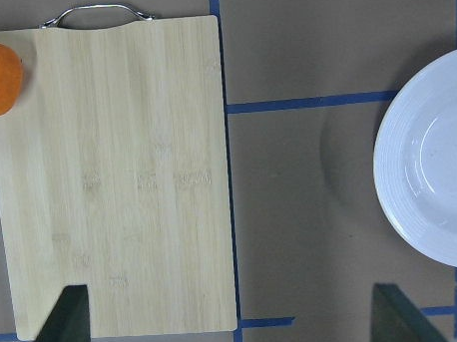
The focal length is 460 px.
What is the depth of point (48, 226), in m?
0.490
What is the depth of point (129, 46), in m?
0.460
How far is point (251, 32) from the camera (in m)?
0.465
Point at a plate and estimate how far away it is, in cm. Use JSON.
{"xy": [441, 141], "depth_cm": 46.9}
